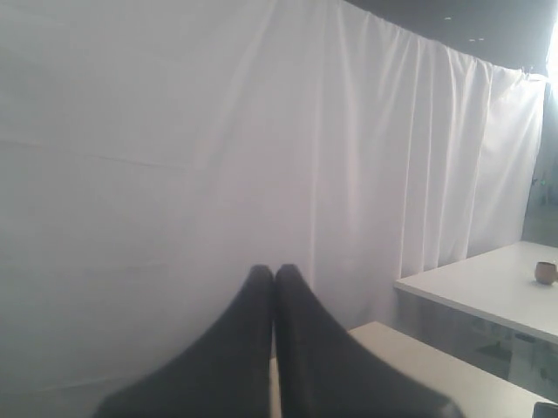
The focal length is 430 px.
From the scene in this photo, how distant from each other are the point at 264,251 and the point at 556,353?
964 mm

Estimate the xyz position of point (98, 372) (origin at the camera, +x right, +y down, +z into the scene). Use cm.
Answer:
(-38.8, 39.7, 94.1)

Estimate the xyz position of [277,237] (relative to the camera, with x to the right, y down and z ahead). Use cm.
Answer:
(0.0, 13.1, 117.1)

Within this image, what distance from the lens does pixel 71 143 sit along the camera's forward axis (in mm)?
810

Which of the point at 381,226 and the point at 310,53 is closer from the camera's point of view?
the point at 310,53

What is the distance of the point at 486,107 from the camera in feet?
5.78

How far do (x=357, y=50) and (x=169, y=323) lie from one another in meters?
0.88

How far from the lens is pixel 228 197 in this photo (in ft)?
3.43

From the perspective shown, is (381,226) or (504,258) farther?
(504,258)

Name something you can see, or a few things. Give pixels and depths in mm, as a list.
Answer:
- white curtain (218, 131): 991 mm
- small cup (545, 273): 1606 mm

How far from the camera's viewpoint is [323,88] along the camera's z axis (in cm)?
115.6

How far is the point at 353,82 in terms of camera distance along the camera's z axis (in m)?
1.23

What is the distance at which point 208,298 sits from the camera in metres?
1.07

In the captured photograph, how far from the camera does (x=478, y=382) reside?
2.923ft

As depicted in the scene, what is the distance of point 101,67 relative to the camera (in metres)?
0.81

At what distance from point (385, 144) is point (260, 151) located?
0.50 m

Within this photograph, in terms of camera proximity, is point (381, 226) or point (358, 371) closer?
point (358, 371)

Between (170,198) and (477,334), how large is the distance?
53.22 inches
